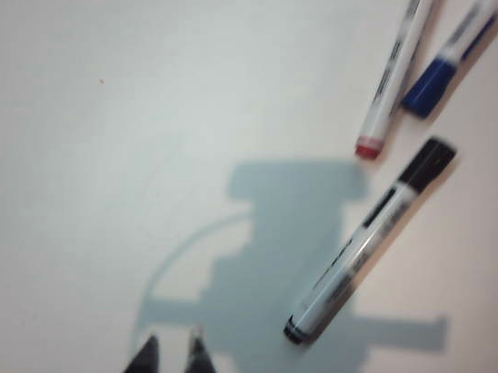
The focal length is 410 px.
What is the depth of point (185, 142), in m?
0.30
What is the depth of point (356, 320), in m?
0.25
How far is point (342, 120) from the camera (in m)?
0.26
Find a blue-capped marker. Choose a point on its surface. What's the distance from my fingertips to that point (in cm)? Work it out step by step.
Where the fingertips would meet: at (174, 353), depth ≈ 9.5 cm
Blue-capped marker: at (428, 91), depth ≈ 23.4 cm
Ahead = object depth − fingertip depth = 23.4 − 9.5 = 13.9 cm
Right of the fingertips ≈ 13.0 cm
Down from the fingertips ≈ -9.3 cm
Straight-line distance = √(ahead² + right² + down²) = √(13.9² + 13.0² + (-9.3)²) = 21.2 cm
